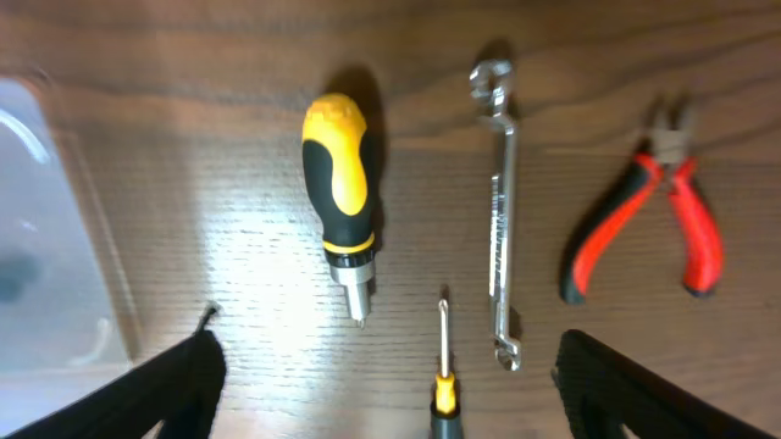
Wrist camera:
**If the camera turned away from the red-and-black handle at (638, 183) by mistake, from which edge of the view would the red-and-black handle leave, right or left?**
right

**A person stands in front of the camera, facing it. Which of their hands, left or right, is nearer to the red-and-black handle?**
left

